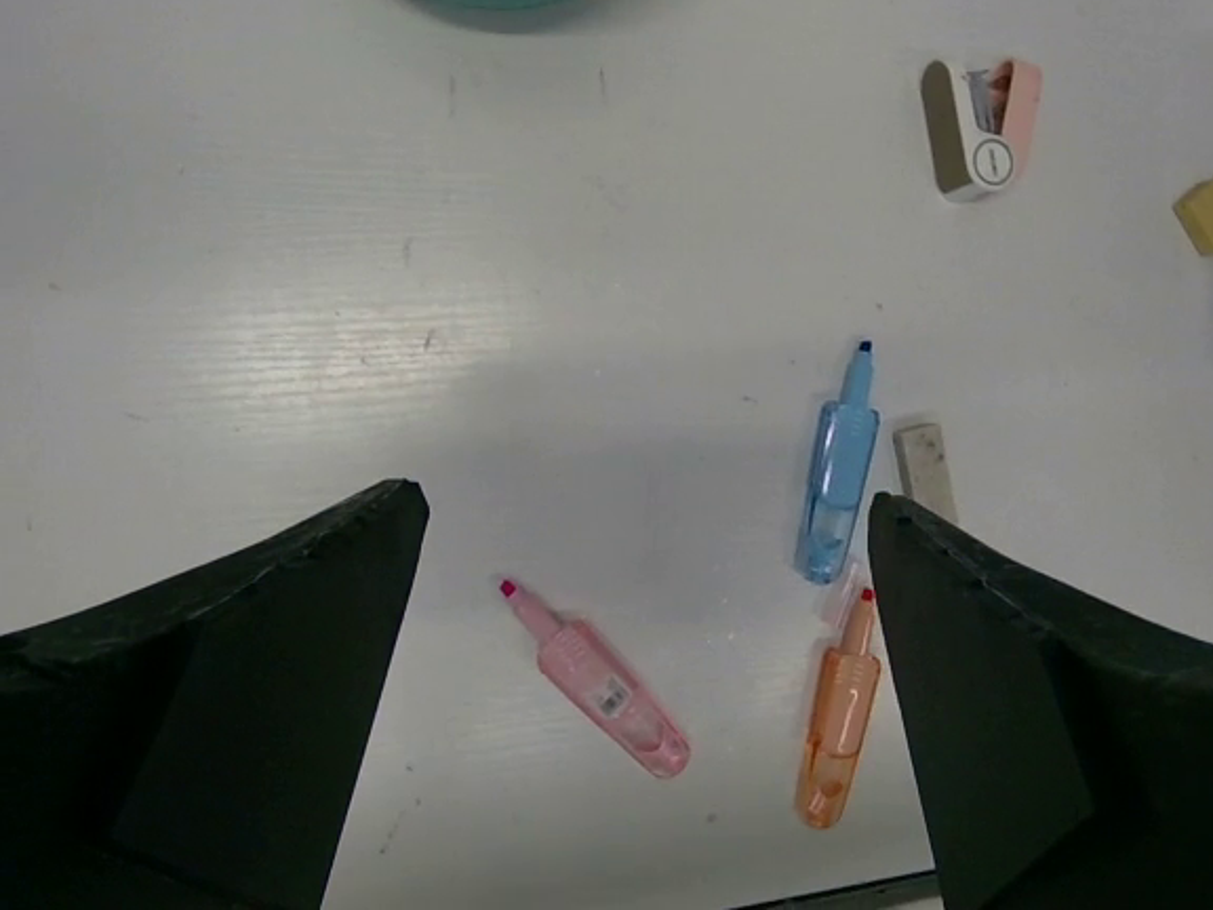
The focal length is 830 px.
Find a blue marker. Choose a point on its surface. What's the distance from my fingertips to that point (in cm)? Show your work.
Where the fingertips would meet: at (640, 504), depth ≈ 14.9 cm
Blue marker: at (849, 424), depth ≈ 37.8 cm
Forward = object depth − fingertip depth = 37.8 − 14.9 = 22.9 cm
Right of the fingertips ≈ 8.6 cm
Down from the fingertips ≈ -1.1 cm
Straight-line distance = √(forward² + right² + down²) = √(22.9² + 8.6² + (-1.1)²) = 24.5 cm
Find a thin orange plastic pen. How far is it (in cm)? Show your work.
Location: (849, 677)
Edge pixels: (816, 701), (867, 714)
Size in the image = √((867 − 816)² + (714 − 701)²) = 53 px
Physical size ≈ 2.5 cm
Distance = focal length × physical size ÷ size in the image = 830 × 2.5 ÷ 53 = 39.2 cm
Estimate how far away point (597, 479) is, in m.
0.365
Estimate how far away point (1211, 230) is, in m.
0.421
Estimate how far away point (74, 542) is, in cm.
32.0
